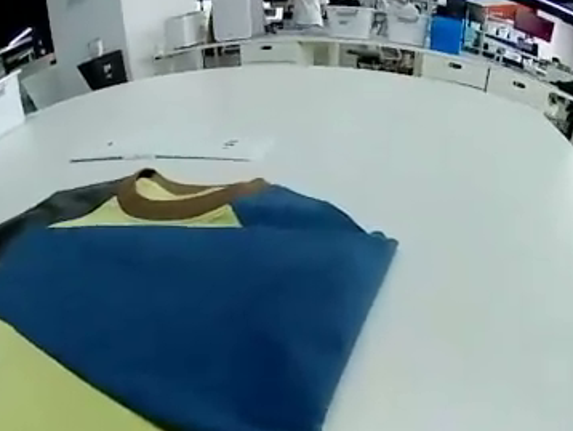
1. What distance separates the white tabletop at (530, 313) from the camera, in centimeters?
15.8 centimeters
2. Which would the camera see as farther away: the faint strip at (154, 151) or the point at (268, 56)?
The point at (268, 56)
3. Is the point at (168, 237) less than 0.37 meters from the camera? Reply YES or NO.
YES
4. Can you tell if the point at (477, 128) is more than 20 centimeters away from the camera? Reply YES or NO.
YES
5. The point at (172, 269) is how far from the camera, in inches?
7.4 inches
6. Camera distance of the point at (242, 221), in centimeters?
22.8 centimeters
